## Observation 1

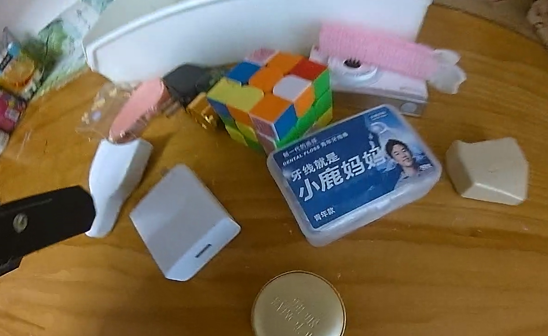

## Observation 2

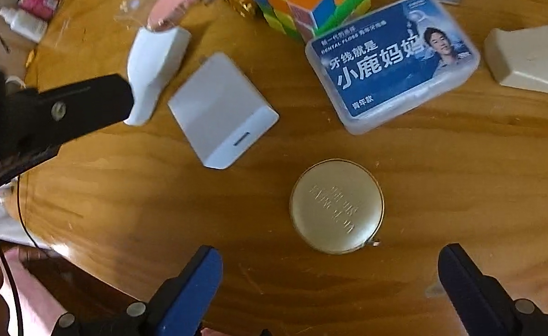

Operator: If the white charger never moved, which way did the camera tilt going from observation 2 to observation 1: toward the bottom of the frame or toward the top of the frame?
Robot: toward the top of the frame
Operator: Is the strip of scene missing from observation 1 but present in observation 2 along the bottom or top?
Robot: bottom
